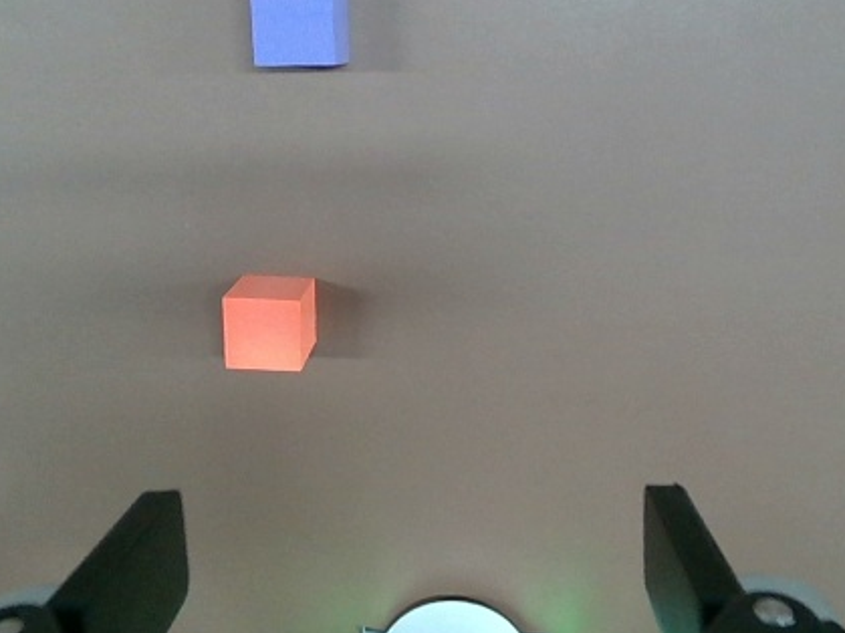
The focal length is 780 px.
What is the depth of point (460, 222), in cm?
65.2
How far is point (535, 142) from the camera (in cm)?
63.4
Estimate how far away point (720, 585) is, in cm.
11.3
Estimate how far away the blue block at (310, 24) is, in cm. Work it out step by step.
Physical size ≈ 6.9 cm
Edge pixels: (253, 24), (347, 24)
Size in pixels = 347 - 253 = 94 px
Distance = focal length × physical size / size in pixels = 780 × 6.9 / 94 = 57.3 cm
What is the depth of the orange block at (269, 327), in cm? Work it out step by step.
Physical size ≈ 7.6 cm
Edge pixels: (269, 277), (269, 369)
Size in pixels = 369 - 277 = 92 px
Distance = focal length × physical size / size in pixels = 780 × 7.6 / 92 = 64.4 cm
